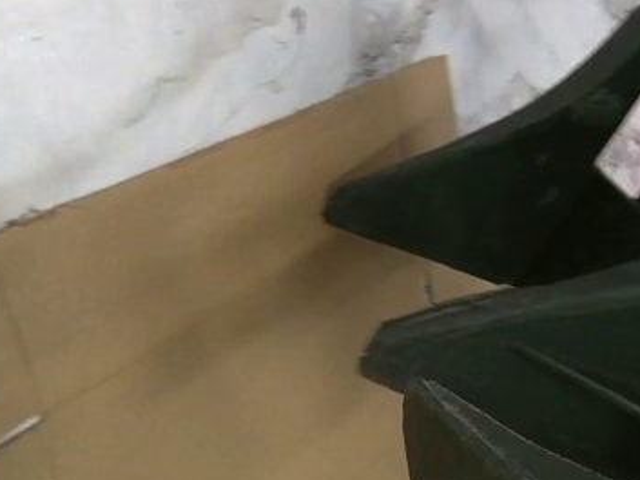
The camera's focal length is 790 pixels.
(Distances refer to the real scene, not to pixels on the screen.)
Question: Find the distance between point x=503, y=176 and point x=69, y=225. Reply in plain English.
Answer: The direct distance between point x=503, y=176 and point x=69, y=225 works out to 5.7 in.

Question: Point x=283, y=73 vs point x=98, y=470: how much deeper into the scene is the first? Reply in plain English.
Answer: The range offset of point x=283, y=73 beyond point x=98, y=470 is 2.1 in.

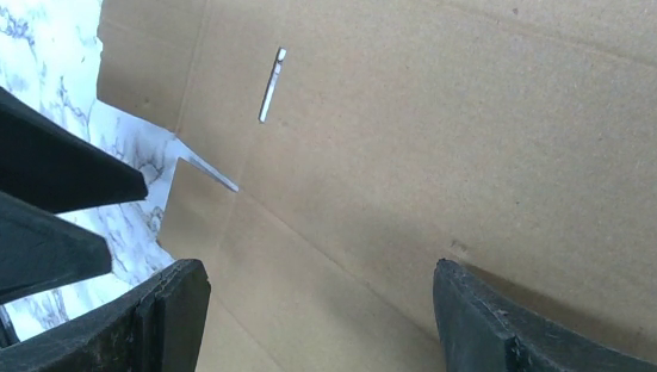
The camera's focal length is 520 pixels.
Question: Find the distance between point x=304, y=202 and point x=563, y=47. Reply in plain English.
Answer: The direct distance between point x=304, y=202 and point x=563, y=47 works out to 4.0 in.

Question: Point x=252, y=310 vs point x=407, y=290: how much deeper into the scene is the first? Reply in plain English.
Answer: The range offset of point x=252, y=310 beyond point x=407, y=290 is 2.0 in.

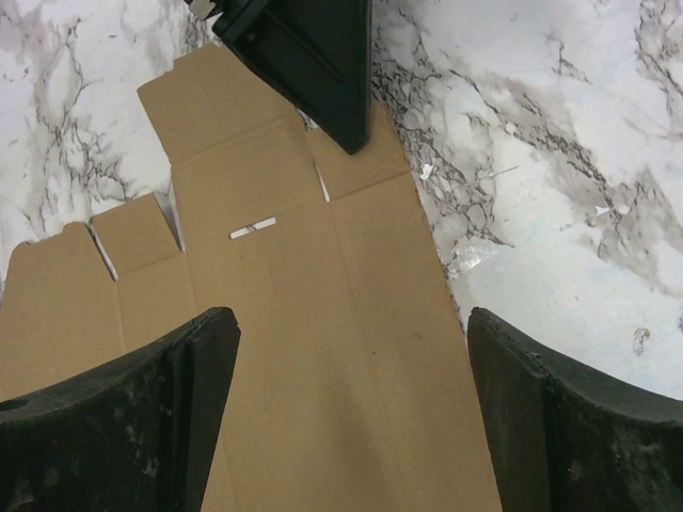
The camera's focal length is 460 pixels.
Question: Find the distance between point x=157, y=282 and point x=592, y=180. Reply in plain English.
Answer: The direct distance between point x=157, y=282 and point x=592, y=180 works out to 9.6 in.

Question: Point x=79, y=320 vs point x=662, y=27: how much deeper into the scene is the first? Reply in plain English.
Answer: The range offset of point x=79, y=320 beyond point x=662, y=27 is 3.1 in.

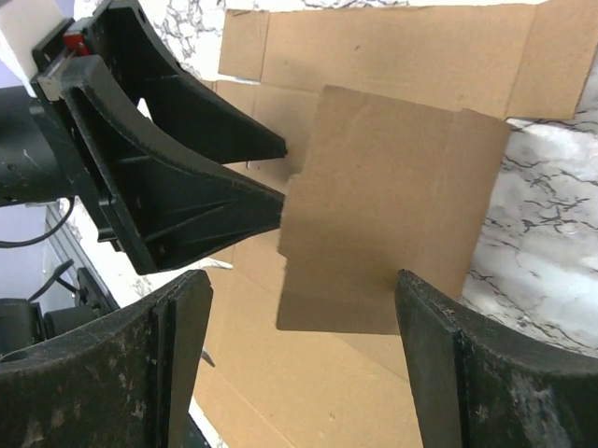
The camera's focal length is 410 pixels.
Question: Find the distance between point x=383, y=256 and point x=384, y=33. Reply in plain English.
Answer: The direct distance between point x=383, y=256 and point x=384, y=33 works out to 5.3 in.

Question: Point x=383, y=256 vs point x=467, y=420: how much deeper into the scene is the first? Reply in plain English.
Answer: The range offset of point x=383, y=256 beyond point x=467, y=420 is 2.7 in.

